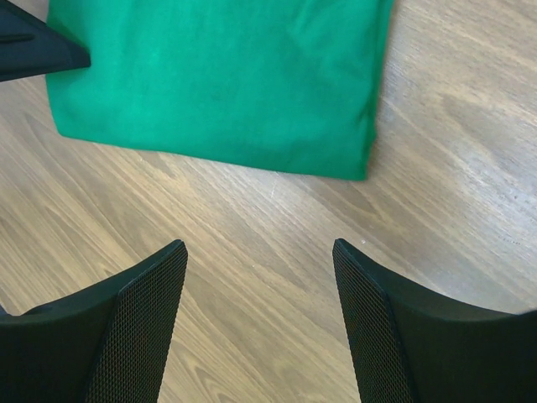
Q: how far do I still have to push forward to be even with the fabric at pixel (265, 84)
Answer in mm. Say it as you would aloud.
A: One hundred ten millimetres.
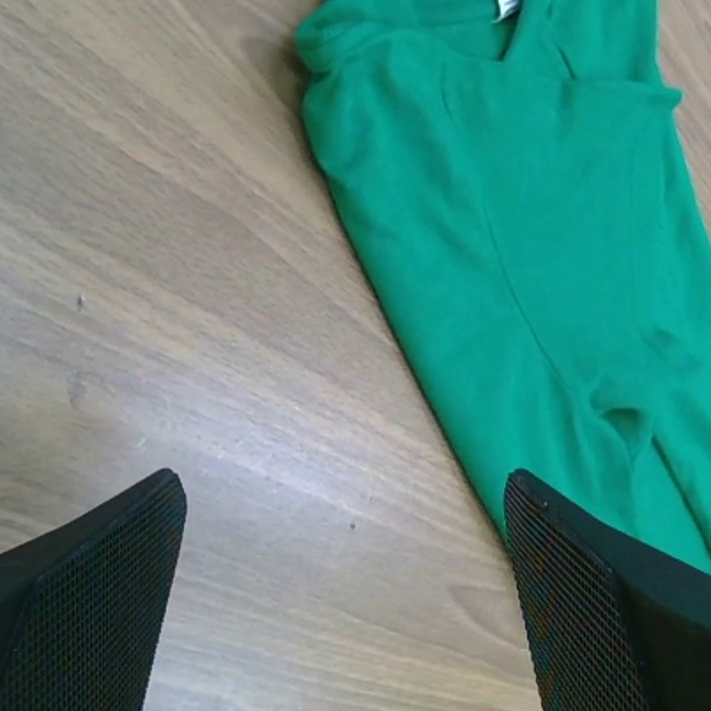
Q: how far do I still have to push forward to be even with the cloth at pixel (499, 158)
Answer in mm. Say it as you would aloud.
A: One hundred ninety-one millimetres.
